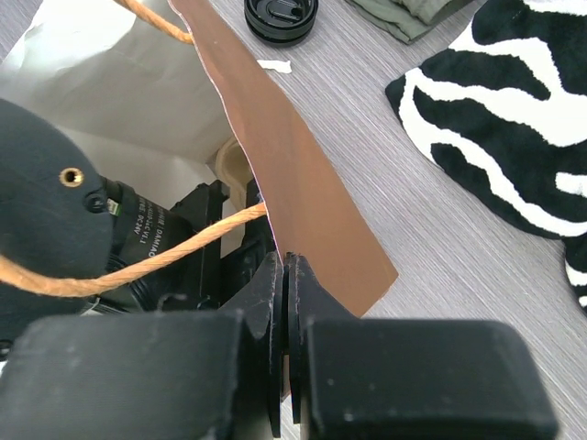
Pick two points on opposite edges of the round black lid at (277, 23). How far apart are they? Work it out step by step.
Physical size ≈ 7.9 cm
Edge pixels: (248, 23), (313, 23)
Size in pixels = 313 − 248 = 65 px
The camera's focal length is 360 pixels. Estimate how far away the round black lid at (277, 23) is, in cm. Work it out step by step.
Distance from the camera = focal length × physical size / size in pixels = 360 × 7.9 / 65 = 43.8 cm
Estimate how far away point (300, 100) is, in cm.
44.7
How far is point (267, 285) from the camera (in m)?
0.105
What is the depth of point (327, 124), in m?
0.441
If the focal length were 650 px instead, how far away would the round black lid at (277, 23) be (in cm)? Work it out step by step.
Distance from the camera = focal length × physical size / size in pixels = 650 × 7.9 / 65 = 79.0 cm
